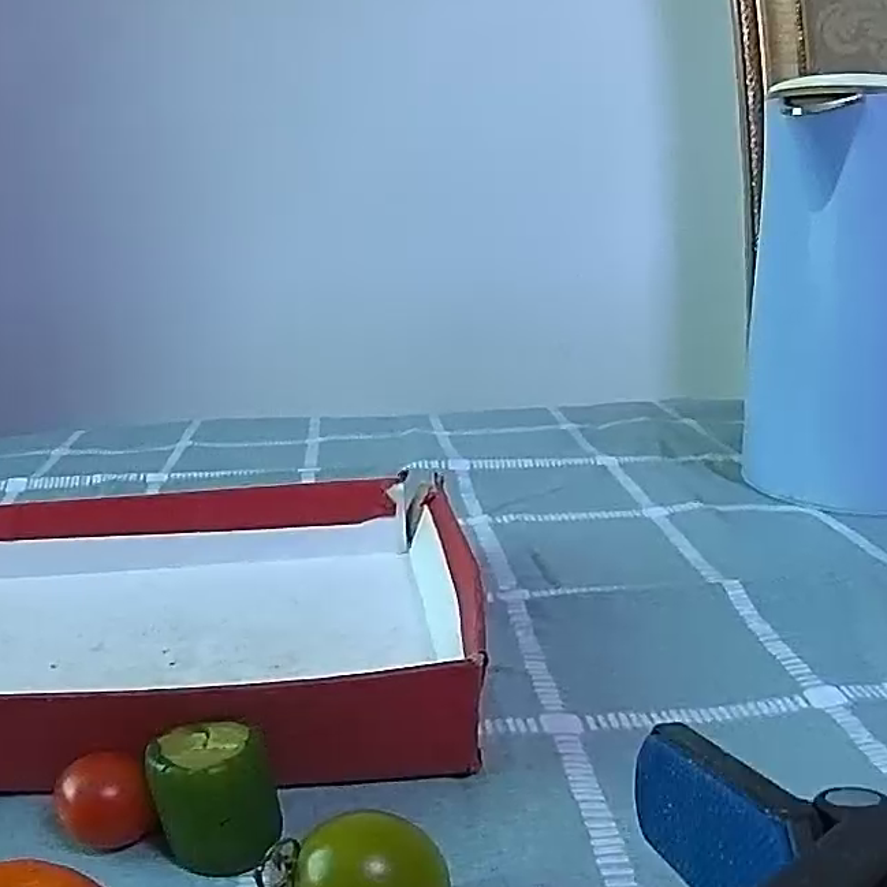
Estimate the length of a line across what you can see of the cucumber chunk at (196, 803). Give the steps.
Actual size ≈ 3.0 cm
Endpoints: (155, 814), (273, 784)
Size in the image = √((273 - 155)² + (814 - 784)²) = 122 px
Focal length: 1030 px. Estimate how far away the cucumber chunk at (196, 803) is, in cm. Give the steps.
Depth = focal length × actual size / size in the image = 1030 × 3.0 / 122 = 25.3 cm
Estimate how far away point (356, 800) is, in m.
0.268
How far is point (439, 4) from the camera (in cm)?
111.6
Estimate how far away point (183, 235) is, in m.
1.278
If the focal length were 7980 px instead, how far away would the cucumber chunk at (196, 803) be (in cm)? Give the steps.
Depth = focal length × actual size / size in the image = 7980 × 3.0 / 122 = 196.2 cm
